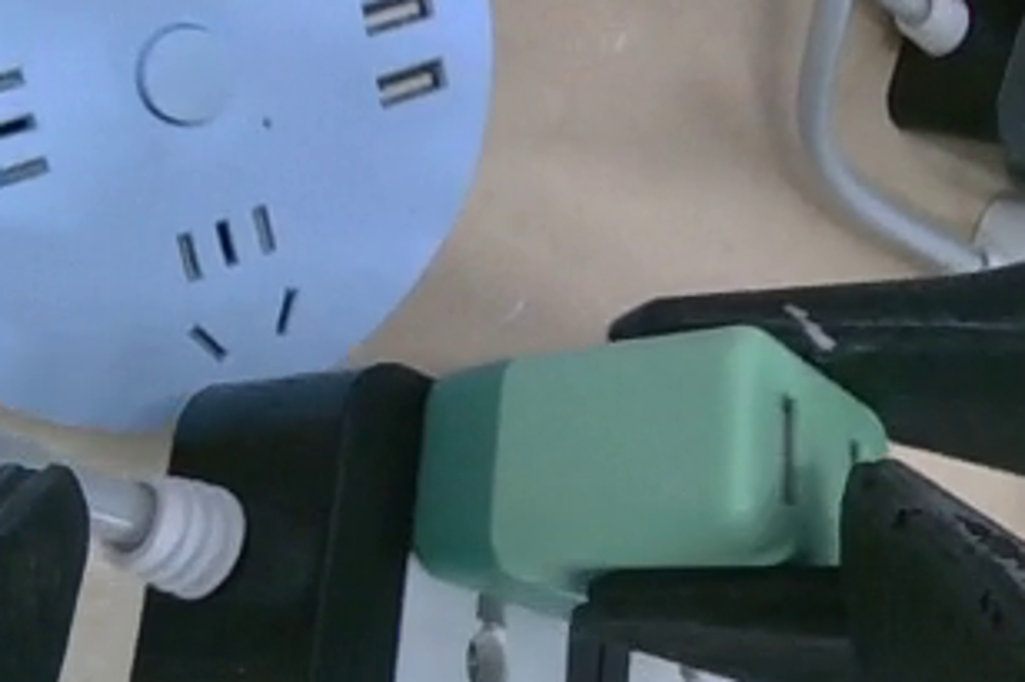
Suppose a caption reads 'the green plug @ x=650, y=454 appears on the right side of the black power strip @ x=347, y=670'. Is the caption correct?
yes
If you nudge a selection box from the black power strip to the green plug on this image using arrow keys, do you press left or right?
right
